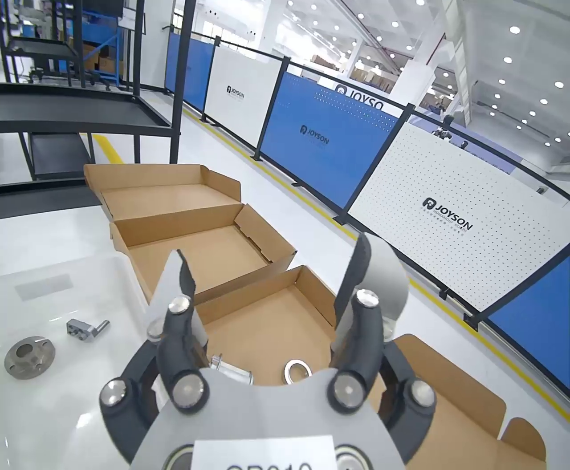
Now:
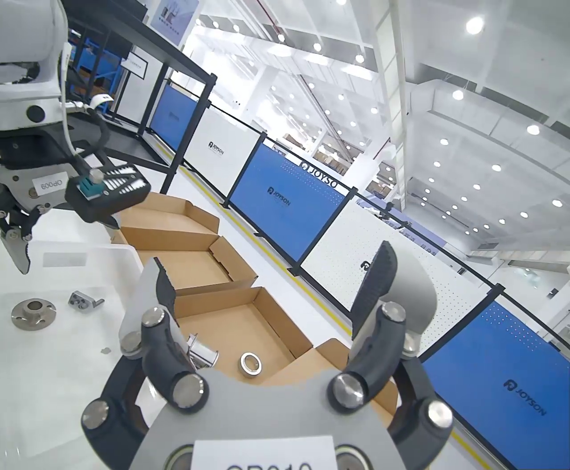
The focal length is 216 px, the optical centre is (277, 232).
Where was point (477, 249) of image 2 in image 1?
[559, 164]
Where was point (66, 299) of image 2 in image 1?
[63, 331]
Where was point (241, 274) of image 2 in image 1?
[275, 251]
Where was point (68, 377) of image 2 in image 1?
[75, 434]
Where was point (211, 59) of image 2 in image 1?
out of view
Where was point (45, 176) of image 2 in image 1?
out of view
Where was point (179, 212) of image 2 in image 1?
[194, 182]
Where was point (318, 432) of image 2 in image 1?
on the gripper
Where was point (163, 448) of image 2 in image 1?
on the gripper
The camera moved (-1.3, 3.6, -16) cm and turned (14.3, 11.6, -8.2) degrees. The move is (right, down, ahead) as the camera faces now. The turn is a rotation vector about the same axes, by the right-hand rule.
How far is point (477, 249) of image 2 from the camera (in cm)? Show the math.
Same point in image 1: (559, 164)
Lens distortion: too large to triangulate
Depth: about 501.9 cm
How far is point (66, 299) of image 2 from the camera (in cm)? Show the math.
Same point in image 1: (63, 331)
Lens distortion: too large to triangulate
Depth: about 34.2 cm
